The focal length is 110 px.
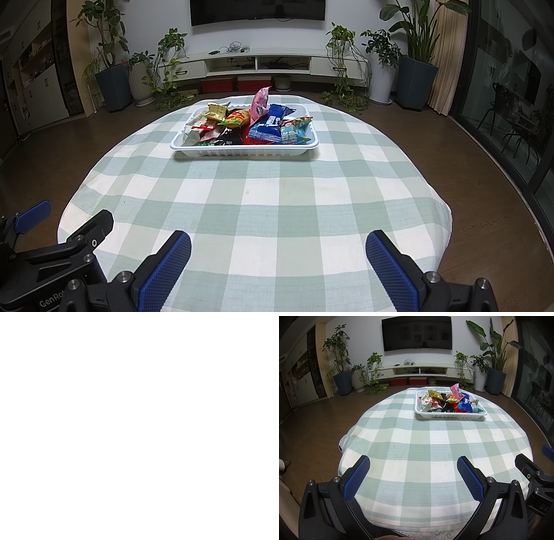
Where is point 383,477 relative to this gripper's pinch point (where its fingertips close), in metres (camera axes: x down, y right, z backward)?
(0.073, -0.065, -0.072)

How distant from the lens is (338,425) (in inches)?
46.33

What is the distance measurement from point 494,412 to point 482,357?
190.5 centimetres

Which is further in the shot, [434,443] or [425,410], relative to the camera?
[425,410]

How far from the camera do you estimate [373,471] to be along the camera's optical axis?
21.2 cm

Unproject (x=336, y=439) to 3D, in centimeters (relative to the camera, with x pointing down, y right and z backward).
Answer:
(15.5, -88.6, -98.6)

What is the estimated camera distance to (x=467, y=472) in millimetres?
80

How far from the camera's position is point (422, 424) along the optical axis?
333 mm

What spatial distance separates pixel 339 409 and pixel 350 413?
0.416 meters

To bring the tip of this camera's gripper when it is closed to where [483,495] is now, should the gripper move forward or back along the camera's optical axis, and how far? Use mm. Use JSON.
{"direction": "back", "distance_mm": 80}

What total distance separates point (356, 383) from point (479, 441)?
226.2 cm

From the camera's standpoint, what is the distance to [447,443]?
0.269 meters

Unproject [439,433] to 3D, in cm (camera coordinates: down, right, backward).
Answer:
(1.9, 7.6, -30.0)

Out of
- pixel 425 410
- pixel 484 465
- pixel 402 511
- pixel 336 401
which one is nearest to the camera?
pixel 402 511

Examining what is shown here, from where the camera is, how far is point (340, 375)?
1.641 m

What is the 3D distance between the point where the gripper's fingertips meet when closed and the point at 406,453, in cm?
12.5

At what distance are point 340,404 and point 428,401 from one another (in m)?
1.975

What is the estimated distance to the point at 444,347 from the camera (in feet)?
5.104

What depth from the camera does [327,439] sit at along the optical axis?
0.993m

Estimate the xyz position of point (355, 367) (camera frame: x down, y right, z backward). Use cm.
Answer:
(-116.4, -115.1, -162.6)

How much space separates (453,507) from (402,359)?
7.462ft

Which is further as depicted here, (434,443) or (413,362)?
(413,362)

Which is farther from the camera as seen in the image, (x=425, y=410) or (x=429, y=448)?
(x=425, y=410)

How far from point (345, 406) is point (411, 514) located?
74.91 inches

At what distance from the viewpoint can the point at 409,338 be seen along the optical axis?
149.6cm

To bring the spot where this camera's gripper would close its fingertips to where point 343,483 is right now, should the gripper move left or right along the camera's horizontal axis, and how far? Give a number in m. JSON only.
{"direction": "left", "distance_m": 0.052}

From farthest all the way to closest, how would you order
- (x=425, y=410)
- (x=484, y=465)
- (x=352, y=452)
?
(x=425, y=410) → (x=352, y=452) → (x=484, y=465)
